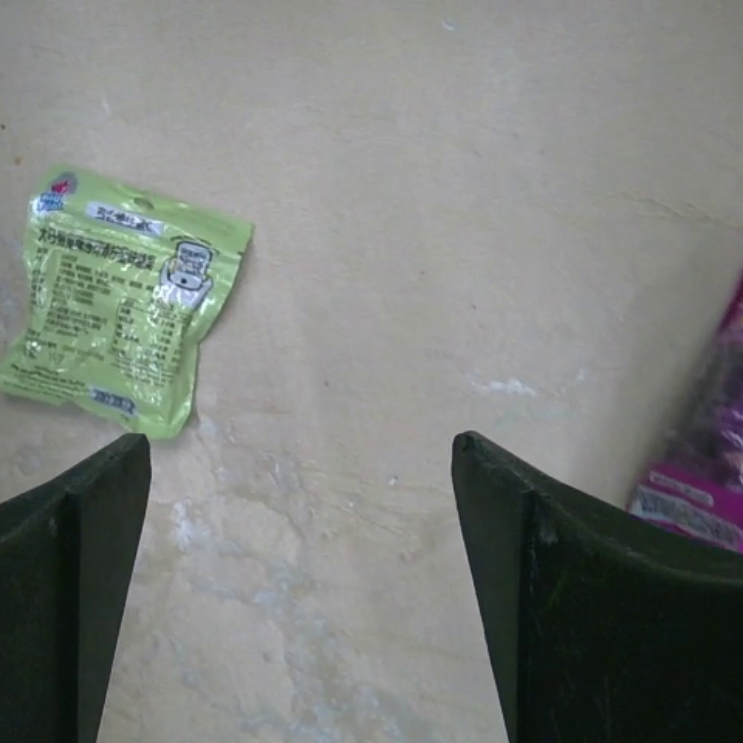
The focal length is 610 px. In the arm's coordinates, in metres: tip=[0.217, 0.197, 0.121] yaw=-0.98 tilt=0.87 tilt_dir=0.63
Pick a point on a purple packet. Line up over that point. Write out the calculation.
Purple packet: pixel (715, 488)
Where the gripper would land: (315, 411)
Offset right in the picture ~ 0.139 m
Offset up in the picture ~ -0.023 m
Picture right, in the arm's axes = (cos(yaw), sin(yaw)) = (cos(-0.98), sin(-0.98)) = (0.557, -0.830)
Picture up, in the arm's axes = (-sin(yaw), cos(yaw)) = (0.830, 0.557)
Move = offset right * picture right + offset up * picture up = 0.139 * (0.557, -0.830) + (-0.023) * (0.830, 0.557) = (0.058, -0.128) m
New position = tip + move = (0.217, 0.197) + (0.058, -0.128) = (0.275, 0.069) m
Length of the move = sqrt(0.058**2 + (-0.128)**2) = 0.141 m
Already lined up (within 0.02 m)? 0.141 >= 0.02, so no
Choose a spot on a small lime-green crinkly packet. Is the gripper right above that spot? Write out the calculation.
Small lime-green crinkly packet: pixel (130, 267)
Where the gripper would land: (315, 411)
Offset right in the picture ~ -0.076 m
Offset up in the picture ~ 0.062 m
Picture right, in the arm's axes = (cos(yaw), sin(yaw)) = (cos(-0.98), sin(-0.98)) = (0.557, -0.830)
Picture up, in the arm's axes = (-sin(yaw), cos(yaw)) = (0.830, 0.557)
Move = offset right * picture right + offset up * picture up = -0.076 * (0.557, -0.830) + 0.062 * (0.830, 0.557) = (0.009, 0.098) m
New position = tip + move = (0.217, 0.197) + (0.009, 0.098) = (0.226, 0.295) m
Length of the move = sqrt(0.009**2 + 0.098**2) = 0.098 m
Lined up (within 0.02 m)? 0.098 >= 0.02, so no
